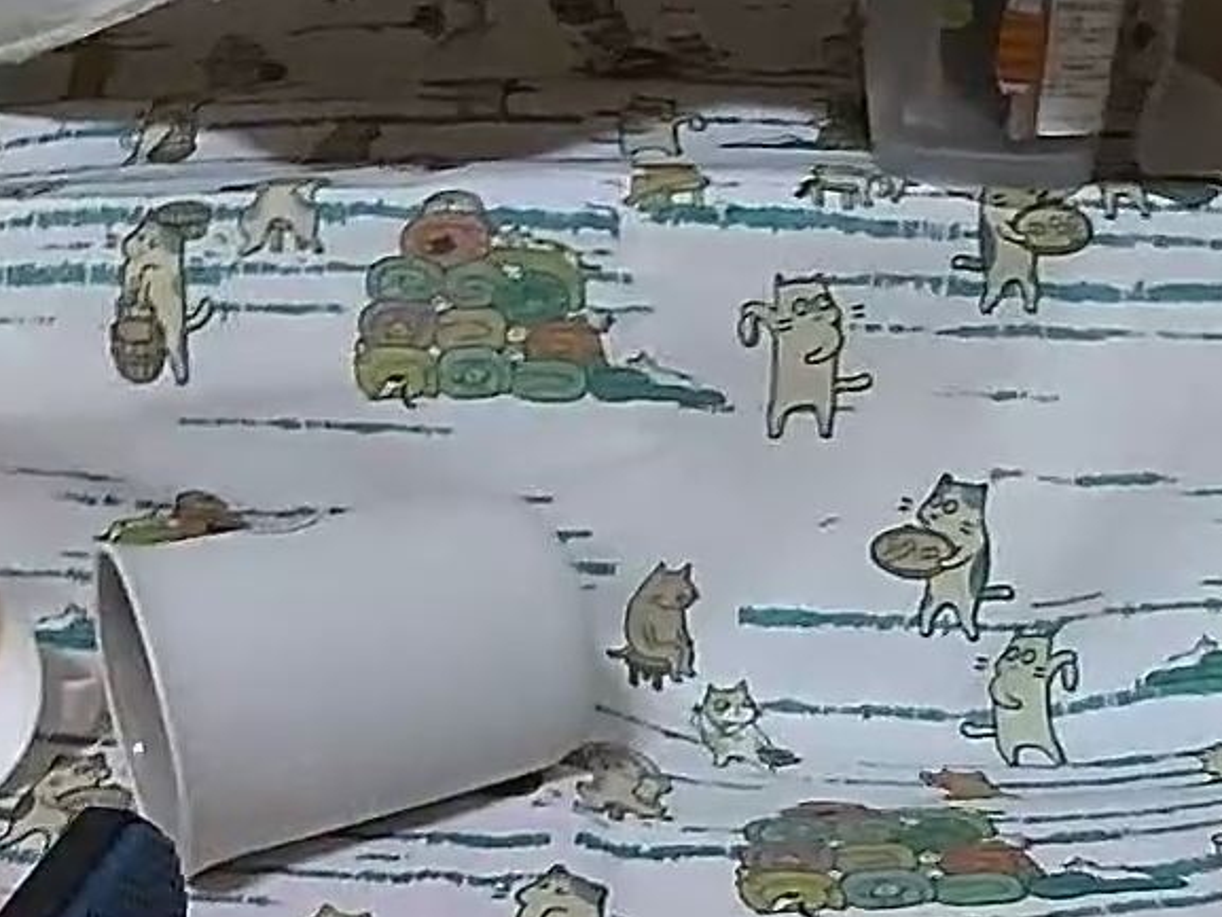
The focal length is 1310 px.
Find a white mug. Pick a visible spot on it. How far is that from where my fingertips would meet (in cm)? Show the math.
Where the fingertips would meet: at (740, 800), depth ≈ 12.9 cm
White mug: at (346, 670), depth ≈ 27.7 cm
Ahead = object depth − fingertip depth = 27.7 − 12.9 = 14.8 cm
Right of the fingertips ≈ -8.6 cm
Down from the fingertips ≈ 1.4 cm
Straight-line distance = √(ahead² + right² + down²) = √(14.8² + (-8.6)² + 1.4²) = 17.2 cm
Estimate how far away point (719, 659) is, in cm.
41.7
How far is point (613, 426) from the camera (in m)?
0.39
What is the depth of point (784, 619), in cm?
41.6
